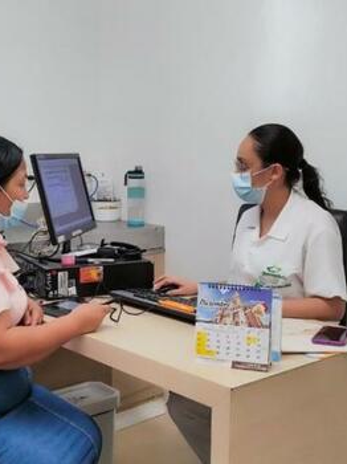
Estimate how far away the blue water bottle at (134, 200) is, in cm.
310.4
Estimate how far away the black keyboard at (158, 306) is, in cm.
178.6
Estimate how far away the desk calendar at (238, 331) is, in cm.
133.6
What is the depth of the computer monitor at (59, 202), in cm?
212.7
